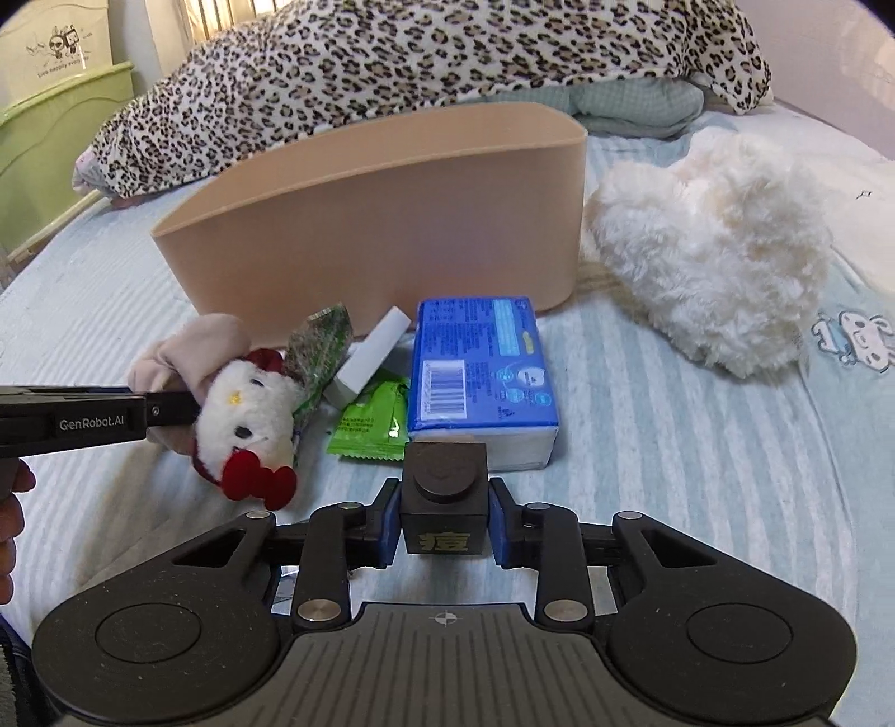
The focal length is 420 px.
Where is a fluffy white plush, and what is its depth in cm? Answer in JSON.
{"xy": [711, 258], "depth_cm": 19.1}
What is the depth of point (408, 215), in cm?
20.8
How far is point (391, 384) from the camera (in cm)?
22.7
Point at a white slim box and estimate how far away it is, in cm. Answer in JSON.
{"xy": [375, 353], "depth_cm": 22.8}
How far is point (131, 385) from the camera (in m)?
0.20
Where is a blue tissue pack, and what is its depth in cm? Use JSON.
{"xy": [481, 364], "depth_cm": 20.3}
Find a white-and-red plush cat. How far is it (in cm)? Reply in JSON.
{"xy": [246, 414], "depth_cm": 18.0}
